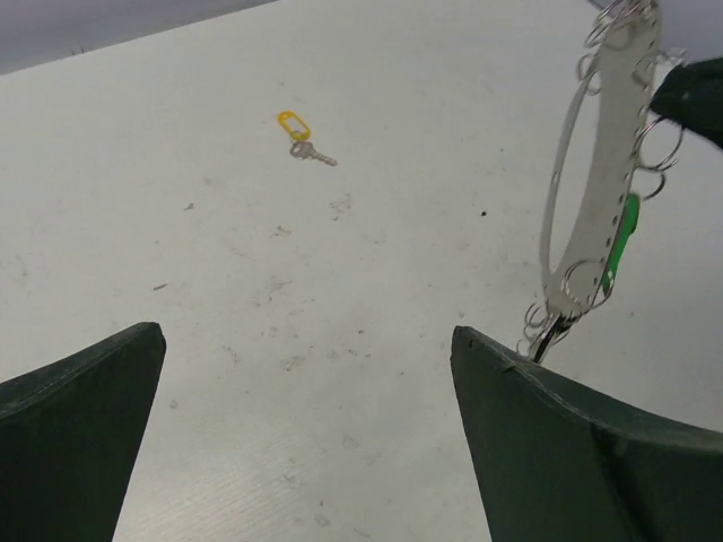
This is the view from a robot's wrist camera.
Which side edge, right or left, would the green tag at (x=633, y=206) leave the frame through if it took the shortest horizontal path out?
right
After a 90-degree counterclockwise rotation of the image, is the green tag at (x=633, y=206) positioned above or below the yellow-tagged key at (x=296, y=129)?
above
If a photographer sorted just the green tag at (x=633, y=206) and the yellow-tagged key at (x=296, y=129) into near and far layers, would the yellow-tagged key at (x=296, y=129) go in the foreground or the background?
the background
